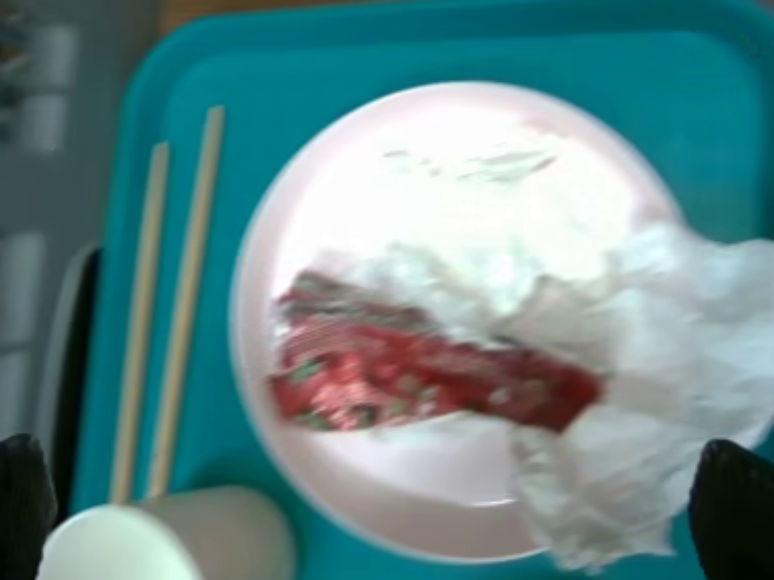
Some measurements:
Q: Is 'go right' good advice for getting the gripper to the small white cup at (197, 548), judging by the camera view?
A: No.
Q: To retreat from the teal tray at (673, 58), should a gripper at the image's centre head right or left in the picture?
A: Left.
